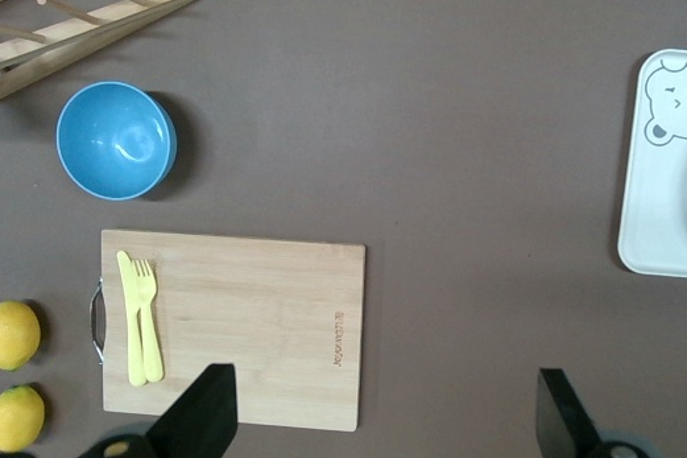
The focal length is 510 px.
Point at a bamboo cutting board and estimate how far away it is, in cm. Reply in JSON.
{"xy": [267, 306], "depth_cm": 63.1}
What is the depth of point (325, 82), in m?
0.61
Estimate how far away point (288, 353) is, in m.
0.64
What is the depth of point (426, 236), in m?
0.63
